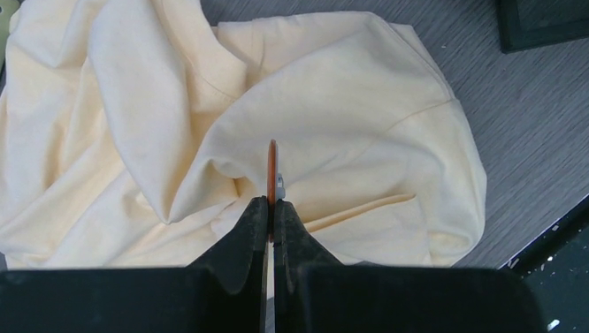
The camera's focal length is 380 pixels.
estimated 3D distance, point (455, 258) to the brooch seen at (272, 171): 16.5 cm
which farther point (319, 27) or the brooch seen at (272, 171): point (319, 27)
point (382, 117) depth (from camera): 24.6 cm
farther item, point (77, 71) vs point (255, 210): point (77, 71)
